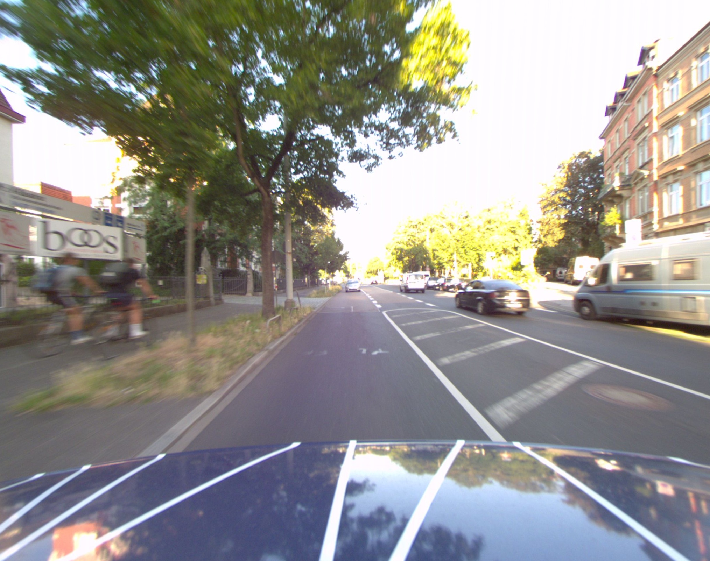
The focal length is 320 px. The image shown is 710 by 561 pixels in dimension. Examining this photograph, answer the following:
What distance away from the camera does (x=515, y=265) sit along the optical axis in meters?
33.7

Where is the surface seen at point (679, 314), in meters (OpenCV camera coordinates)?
(8.21, 0.85, 8.09)

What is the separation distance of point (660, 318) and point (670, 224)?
64.3 feet

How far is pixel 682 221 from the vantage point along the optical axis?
21.1 meters

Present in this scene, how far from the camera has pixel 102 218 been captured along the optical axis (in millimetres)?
10487

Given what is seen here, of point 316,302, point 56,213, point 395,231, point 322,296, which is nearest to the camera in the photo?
point 56,213

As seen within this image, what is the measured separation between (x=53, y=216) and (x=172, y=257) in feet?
54.3

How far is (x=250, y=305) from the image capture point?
17.2m

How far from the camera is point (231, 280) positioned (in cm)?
2467

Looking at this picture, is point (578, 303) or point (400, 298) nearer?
point (578, 303)

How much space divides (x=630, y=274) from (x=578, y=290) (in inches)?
69.3

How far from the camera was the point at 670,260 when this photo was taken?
8.28 m

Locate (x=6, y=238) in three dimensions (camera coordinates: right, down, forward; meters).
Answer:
(-8.32, -1.00, 7.55)

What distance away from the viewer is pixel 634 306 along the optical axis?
928cm

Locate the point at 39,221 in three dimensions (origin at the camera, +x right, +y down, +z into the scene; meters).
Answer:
(-8.87, -1.64, 8.90)

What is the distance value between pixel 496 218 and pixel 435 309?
102 feet

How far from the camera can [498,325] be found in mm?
10160

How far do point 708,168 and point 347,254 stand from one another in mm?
32779

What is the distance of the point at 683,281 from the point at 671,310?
0.83 metres

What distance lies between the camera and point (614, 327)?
9644mm

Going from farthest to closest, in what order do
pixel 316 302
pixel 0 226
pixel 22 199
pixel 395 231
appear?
pixel 395 231, pixel 316 302, pixel 22 199, pixel 0 226

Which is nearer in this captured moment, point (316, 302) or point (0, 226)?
point (0, 226)

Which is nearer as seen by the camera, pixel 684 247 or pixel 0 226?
pixel 0 226
